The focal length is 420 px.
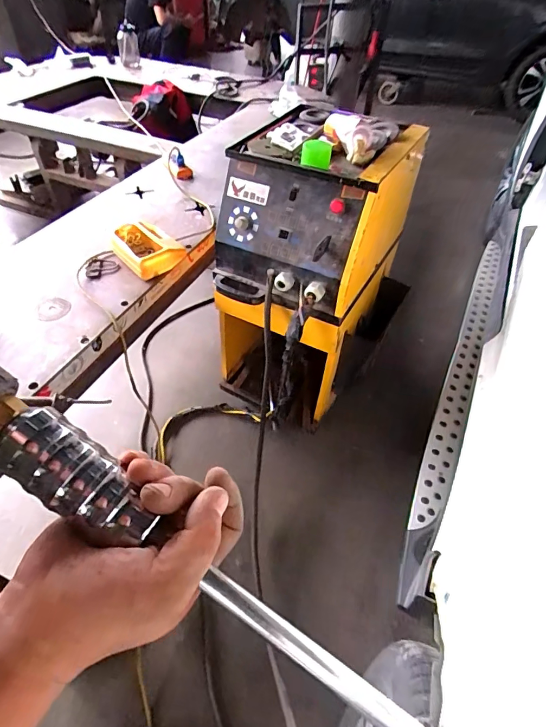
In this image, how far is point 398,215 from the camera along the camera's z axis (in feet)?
3.539

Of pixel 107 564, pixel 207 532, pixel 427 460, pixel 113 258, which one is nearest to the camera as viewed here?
pixel 107 564

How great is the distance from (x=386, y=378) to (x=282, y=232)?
2.274 ft

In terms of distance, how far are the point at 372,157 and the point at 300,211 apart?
0.206 meters

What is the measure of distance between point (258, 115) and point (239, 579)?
7.931 ft

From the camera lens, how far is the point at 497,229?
1.975 meters

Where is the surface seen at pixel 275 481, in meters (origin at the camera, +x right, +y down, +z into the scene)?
(0.008, 0.393, 1.410)

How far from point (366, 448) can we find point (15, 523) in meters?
1.035

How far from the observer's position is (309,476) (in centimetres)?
139.5

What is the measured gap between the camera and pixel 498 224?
1.974 meters

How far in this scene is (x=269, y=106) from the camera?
2.349 metres

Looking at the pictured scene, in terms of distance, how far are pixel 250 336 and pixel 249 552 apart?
629 mm

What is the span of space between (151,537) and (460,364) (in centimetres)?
130.7

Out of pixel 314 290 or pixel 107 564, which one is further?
pixel 314 290

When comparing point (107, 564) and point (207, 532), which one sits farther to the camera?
point (207, 532)

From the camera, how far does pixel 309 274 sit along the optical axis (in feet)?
3.354

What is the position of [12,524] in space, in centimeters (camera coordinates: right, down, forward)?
(-69.3, 42.8, 110.4)

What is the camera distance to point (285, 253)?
1.027m

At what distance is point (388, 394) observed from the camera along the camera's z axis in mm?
1438

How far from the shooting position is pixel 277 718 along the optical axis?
0.907m

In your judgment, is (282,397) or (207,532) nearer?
(207,532)

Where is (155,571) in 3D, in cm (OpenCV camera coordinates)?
(-6.1, 10.8, 22.0)

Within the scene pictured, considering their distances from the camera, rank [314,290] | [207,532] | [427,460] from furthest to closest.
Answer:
[427,460], [314,290], [207,532]
